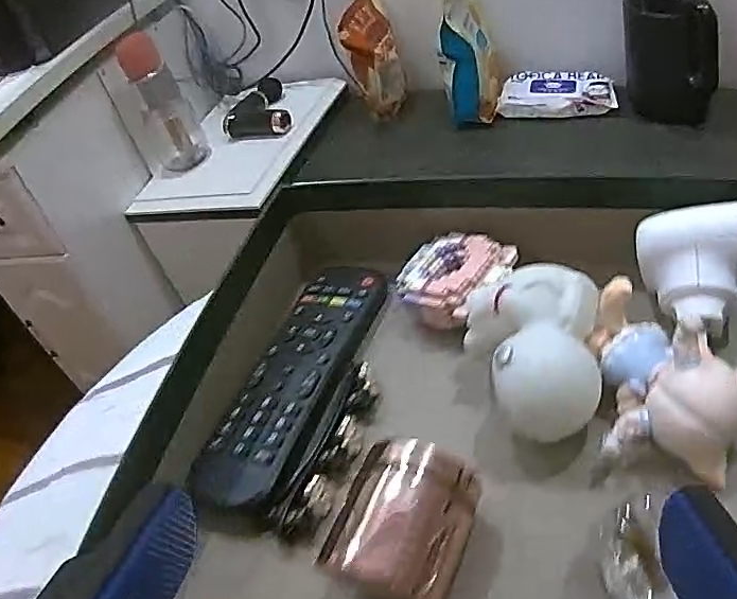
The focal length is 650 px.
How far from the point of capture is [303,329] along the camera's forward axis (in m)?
0.329

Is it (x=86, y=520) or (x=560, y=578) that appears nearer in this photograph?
(x=560, y=578)

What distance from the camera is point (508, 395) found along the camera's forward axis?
0.781 feet

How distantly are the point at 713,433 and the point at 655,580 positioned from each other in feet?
0.187

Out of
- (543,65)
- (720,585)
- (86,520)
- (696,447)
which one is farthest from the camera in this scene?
(543,65)

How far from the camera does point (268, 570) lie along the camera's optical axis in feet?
0.829

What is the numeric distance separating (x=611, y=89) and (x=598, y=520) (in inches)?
36.44

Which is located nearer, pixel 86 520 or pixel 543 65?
pixel 86 520

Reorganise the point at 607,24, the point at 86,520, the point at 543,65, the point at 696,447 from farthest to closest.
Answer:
the point at 543,65 → the point at 607,24 → the point at 86,520 → the point at 696,447

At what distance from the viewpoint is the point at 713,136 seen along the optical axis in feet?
2.862

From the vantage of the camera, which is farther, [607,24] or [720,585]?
[607,24]

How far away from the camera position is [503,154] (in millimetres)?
965

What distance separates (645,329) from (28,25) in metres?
1.065

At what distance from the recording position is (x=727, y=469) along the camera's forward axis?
0.737 ft

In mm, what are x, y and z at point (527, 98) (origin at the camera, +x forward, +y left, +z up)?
(1014, -256, 332)

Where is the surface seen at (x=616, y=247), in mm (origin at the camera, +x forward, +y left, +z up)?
(302, -120, 26)

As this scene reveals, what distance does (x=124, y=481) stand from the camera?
243 mm

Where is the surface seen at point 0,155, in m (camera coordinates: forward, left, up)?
(0.868, 0.563, 0.220)

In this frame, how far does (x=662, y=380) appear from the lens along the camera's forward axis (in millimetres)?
226

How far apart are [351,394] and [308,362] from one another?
31 mm

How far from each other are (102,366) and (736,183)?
1224 mm

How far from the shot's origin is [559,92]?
1.000 meters

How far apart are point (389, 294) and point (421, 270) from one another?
35mm
